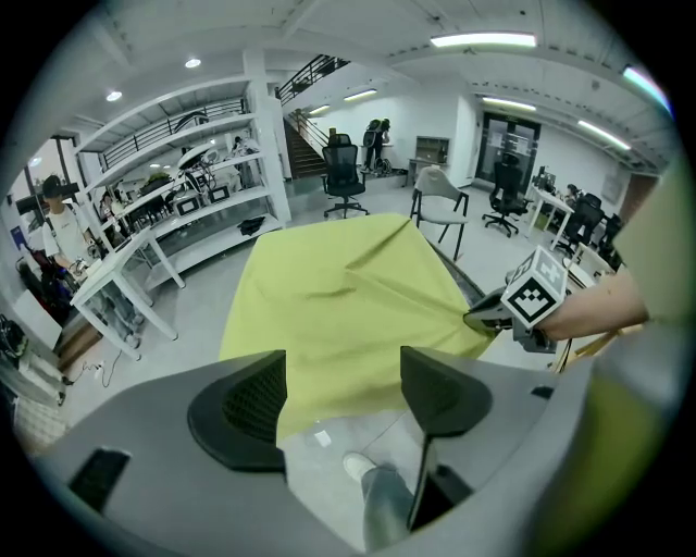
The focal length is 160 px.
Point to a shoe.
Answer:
(358, 467)

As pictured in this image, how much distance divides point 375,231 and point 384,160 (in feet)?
12.986

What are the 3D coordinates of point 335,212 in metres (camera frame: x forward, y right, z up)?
(2.519, -0.156, 0.951)

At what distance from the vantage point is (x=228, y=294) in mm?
1313

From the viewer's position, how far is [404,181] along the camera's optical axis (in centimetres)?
384.1

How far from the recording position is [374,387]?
0.224 metres

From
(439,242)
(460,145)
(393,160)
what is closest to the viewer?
(439,242)

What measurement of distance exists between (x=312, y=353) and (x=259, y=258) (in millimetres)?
382

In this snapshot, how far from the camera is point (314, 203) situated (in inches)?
107.48

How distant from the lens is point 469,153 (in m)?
3.438

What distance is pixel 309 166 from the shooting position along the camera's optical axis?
427.0 cm

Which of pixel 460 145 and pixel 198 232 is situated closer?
pixel 198 232

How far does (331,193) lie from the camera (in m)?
2.041

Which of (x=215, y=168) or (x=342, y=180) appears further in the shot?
(x=342, y=180)

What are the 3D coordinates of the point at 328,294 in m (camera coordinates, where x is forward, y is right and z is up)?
(0.383, -0.039, -0.052)

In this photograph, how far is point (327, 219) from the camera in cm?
236.3

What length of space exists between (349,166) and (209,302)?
244.9cm

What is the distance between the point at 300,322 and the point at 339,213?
2.375m
